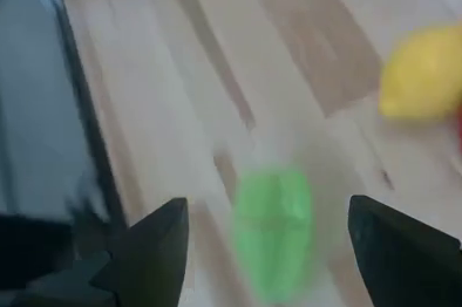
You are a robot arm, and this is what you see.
> From end to end, how long is the green fruit seen at (273,230)?
0.081 m
> will need to grip the green fruit seen at (273,230), how wide is it
0.048 m
